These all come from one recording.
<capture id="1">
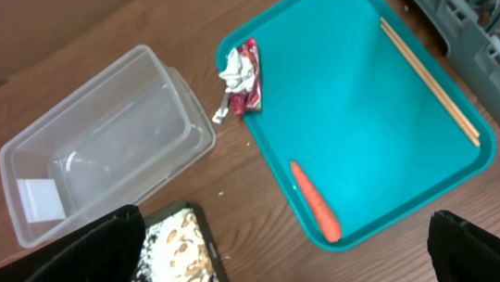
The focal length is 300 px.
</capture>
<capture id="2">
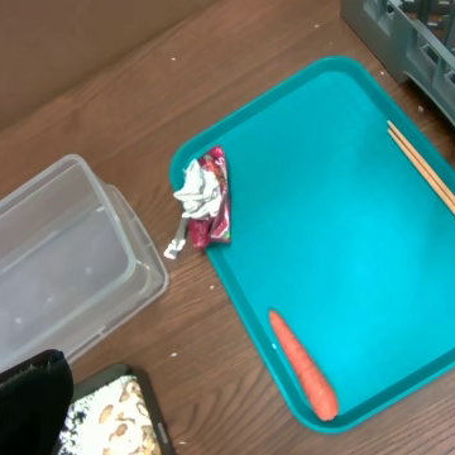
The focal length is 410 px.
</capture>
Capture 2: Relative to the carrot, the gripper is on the left.
